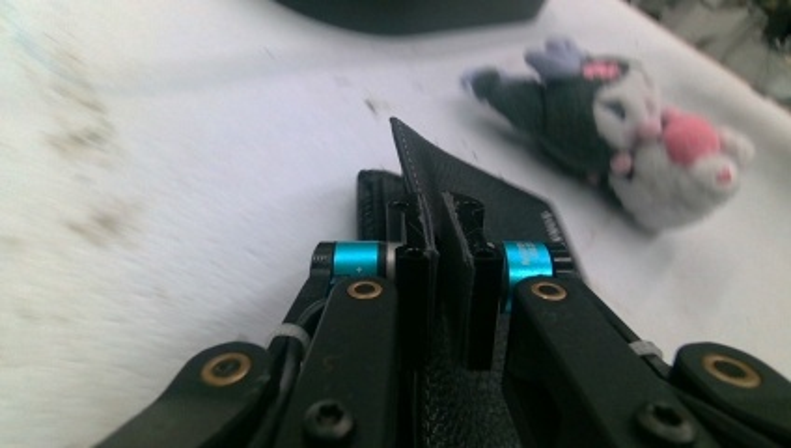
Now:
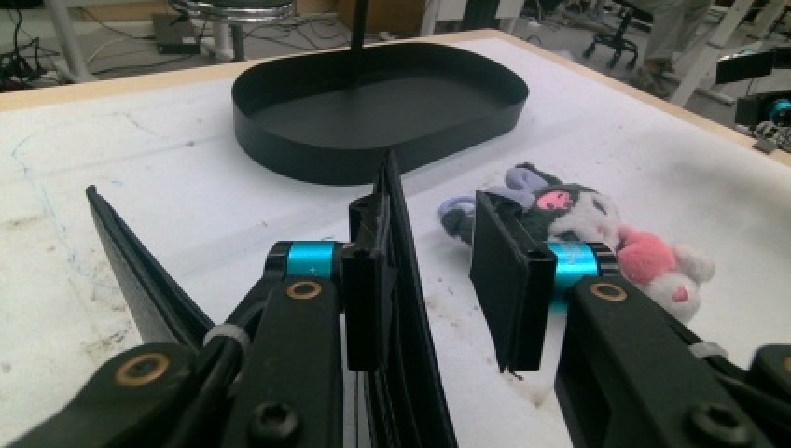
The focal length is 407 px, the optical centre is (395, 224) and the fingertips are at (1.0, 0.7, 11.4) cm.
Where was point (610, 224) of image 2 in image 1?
[656, 102]
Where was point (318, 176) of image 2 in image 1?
[331, 15]
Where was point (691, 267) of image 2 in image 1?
[735, 153]
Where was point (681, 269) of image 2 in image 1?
[726, 153]
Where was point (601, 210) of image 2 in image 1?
[648, 84]
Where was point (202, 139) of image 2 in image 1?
out of view
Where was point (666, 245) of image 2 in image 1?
[712, 129]
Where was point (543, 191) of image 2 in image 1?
[587, 58]
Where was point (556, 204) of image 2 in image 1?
[603, 73]
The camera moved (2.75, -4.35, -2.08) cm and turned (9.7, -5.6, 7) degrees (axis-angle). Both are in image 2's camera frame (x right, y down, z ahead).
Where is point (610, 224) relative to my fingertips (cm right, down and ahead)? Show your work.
In image 1: (656, 102)
Lens distortion: small
Corrected for the turn = (656, 102) rotated by (-9.7, 5.6, -7) degrees = (689, 135)
Parallax in y = 135 - 224 = -89 px
Pixels from centre = 135 - 224 = -89 px
Depth = (focal length · move down - pixels from centre · move ahead) / parallax = (407 · (-4.35) - (-89) · (-2.08)) / (-89) = (-1770.45 - 185.12) / (-89) = -1955.57 / (-89) = 22.0 cm
Right of the camera = (x - centre x) · depth / focal length = (610 - 395) · 22.0 / 407 = 11.6 cm
Down from the camera = (y - centre y) · depth / focal length = (224 - 224) · 22.0 / 407 = 0.0 cm
From the fingertips = (right, down, depth) - fingertips = (11.6, 0.0, 22.0) - (1.0, 0.7, 11.4) = (10.6, -0.7, 10.6) cm
Would closing now pinch that exact spot? no
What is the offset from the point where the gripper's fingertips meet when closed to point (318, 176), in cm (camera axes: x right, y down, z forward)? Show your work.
In image 1: (331, 15)
Lens distortion: small
Corrected for the turn = (331, 15) rotated by (-9.7, 5.6, -7) degrees = (355, 104)
Parallax in y = 104 - 176 = -72 px
Pixels from centre = 104 - 224 = -120 px
Depth = (focal length · move down - pixels from centre · move ahead) / parallax = (407 · (-4.35) - (-120) · (-2.08)) / (-72) = (-1770.45 - 249.6) / (-72) = -2020.05 / (-72) = 28.1 cm
Right of the camera = (x - centre x) · depth / focal length = (318 - 395) · 28.1 / 407 = -5.3 cm
Down from the camera = (y - centre y) · depth / focal length = (176 - 224) · 28.1 / 407 = -3.3 cm
From the fingertips = (right, down, depth) - fingertips = (-5.3, -3.3, 28.1) - (1.0, 0.7, 11.4) = (-6.3, -4.0, 16.7) cm
Would closing now pinch that exact spot? no
